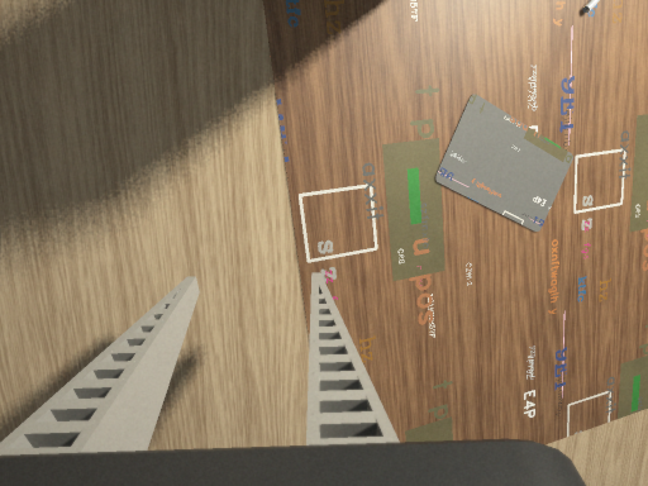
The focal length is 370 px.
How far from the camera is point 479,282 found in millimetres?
238

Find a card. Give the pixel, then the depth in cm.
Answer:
(504,165), 22.6 cm

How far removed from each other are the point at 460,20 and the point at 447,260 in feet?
0.440

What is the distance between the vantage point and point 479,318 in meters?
0.243

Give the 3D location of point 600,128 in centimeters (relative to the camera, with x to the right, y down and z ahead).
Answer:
(17.9, -7.4, 24.1)

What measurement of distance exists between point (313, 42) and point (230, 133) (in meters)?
0.061

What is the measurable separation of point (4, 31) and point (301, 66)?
12.5 centimetres

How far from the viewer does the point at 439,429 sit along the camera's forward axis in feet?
0.825

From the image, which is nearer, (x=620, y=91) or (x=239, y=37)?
(x=239, y=37)

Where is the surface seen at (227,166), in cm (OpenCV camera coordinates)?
(-4.8, -3.8, 18.6)

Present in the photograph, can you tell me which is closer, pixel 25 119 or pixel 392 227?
pixel 25 119

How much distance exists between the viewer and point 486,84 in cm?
21.4

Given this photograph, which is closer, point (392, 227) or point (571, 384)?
point (392, 227)

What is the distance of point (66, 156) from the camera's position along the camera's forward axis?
0.167 meters

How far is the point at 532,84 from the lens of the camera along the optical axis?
222 millimetres

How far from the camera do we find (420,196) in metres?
0.216

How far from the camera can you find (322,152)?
19.7cm

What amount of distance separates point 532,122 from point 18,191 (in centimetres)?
27.4
